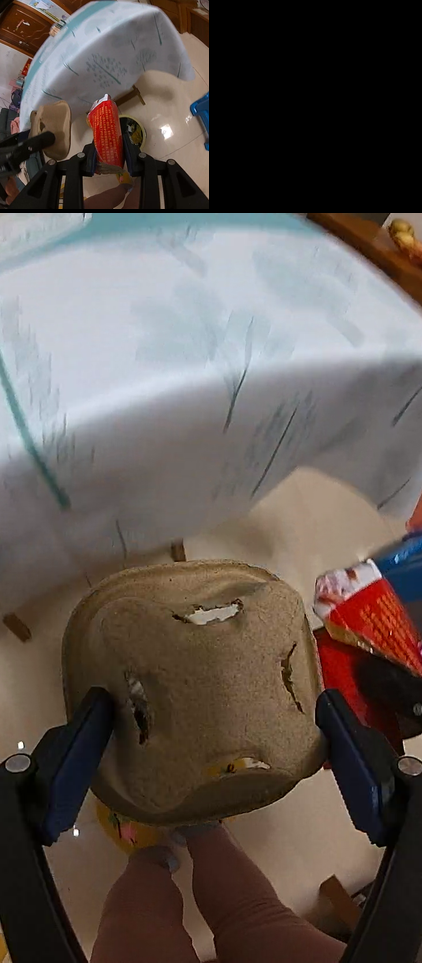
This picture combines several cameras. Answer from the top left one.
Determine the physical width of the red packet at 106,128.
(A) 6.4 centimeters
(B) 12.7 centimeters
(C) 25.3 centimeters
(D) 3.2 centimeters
D
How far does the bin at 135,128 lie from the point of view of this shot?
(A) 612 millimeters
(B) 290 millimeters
A
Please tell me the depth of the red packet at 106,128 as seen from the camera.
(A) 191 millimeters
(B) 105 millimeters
B
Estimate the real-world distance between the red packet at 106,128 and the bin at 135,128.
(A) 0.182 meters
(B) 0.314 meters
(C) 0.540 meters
C
